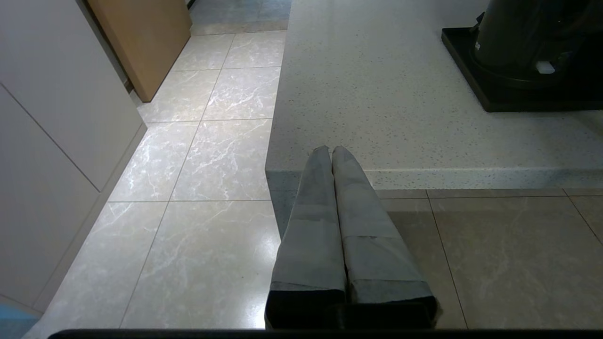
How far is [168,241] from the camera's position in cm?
134.2

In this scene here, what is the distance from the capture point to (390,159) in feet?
1.29

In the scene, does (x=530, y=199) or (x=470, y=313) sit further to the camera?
(x=530, y=199)

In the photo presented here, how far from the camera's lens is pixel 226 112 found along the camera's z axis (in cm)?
200.8

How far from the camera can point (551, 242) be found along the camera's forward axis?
1.25 meters

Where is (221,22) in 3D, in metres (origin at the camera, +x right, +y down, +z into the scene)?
(-0.817, -1.522, 3.102)

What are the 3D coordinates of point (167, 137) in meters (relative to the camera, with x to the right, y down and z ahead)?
(-0.820, -0.219, 1.862)

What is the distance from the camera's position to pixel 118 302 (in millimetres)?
1182

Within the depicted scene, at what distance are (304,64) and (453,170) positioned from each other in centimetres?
33.1

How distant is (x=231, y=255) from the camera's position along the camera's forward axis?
127.9cm

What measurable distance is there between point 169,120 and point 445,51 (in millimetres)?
1805

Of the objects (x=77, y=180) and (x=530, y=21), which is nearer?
(x=530, y=21)

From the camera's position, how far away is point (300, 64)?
57.3 cm

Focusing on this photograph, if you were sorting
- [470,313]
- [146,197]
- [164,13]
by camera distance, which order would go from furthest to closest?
1. [164,13]
2. [146,197]
3. [470,313]

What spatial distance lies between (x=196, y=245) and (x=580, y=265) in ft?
4.99

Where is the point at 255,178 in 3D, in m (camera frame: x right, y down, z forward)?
(-0.239, 0.026, 1.570)

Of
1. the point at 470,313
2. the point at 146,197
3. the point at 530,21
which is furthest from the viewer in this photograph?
the point at 146,197

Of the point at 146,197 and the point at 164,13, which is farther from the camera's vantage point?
the point at 164,13

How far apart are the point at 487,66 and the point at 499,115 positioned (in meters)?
0.09

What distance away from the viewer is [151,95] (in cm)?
215.9

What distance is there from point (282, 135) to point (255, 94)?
5.877ft

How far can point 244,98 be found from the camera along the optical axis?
2.12 metres

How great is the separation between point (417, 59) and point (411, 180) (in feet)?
0.93
